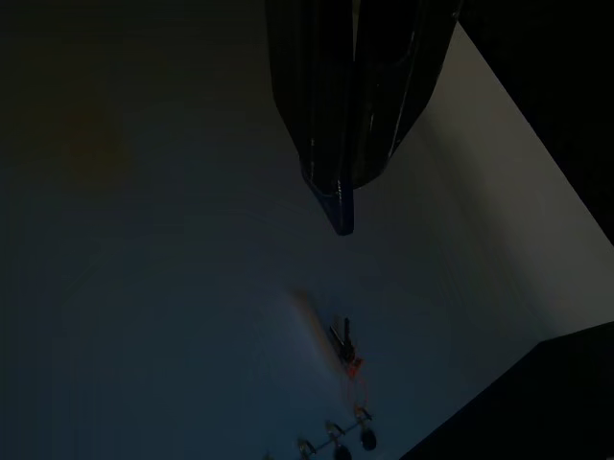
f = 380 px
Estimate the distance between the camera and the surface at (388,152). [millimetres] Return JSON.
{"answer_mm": 86}

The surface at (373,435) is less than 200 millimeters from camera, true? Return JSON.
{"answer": false}

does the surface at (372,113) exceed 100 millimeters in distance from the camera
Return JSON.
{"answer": false}

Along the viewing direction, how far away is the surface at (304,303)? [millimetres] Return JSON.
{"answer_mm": 443}

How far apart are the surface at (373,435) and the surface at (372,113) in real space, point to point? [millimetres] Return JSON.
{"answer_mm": 431}

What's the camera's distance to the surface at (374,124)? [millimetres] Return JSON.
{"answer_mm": 76}

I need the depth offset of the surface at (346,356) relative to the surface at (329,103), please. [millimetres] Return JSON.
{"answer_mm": 373}

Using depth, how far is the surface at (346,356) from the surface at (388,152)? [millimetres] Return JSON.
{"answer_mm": 392}

